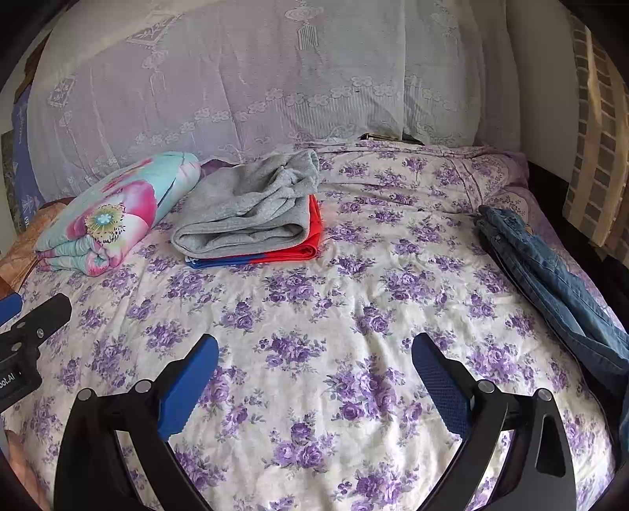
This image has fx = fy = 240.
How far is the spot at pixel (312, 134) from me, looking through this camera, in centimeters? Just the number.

55.6

